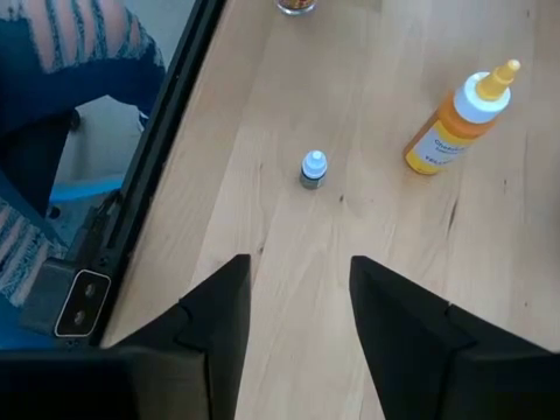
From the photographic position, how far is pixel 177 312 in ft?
0.23

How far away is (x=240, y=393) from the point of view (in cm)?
26.5

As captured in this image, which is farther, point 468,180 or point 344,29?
point 344,29

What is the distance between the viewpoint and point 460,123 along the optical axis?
0.24 m

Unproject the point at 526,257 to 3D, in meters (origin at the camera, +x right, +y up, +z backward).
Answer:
(0.189, -0.036, -0.294)

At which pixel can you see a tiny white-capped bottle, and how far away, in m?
(314, 169), 0.273 m

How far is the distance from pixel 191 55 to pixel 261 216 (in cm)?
16.2

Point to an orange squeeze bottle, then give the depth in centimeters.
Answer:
(461,117), 23.4 centimeters

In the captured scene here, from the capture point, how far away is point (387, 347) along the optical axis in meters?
0.08

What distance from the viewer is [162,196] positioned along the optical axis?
0.30 meters

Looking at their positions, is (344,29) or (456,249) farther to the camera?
(344,29)

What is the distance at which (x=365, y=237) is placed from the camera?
0.972 feet

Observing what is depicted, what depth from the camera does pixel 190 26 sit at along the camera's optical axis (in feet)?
1.14

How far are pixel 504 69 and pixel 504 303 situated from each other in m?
0.17

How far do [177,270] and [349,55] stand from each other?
0.782ft

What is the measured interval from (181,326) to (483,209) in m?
0.30

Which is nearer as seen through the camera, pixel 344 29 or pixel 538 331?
pixel 538 331

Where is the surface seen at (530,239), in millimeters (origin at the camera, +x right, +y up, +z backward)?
(194, -23, -297)

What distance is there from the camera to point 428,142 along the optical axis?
272mm

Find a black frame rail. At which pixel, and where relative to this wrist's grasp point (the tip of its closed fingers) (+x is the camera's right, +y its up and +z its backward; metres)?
(149, 175), offset (-0.114, 0.046, -0.197)
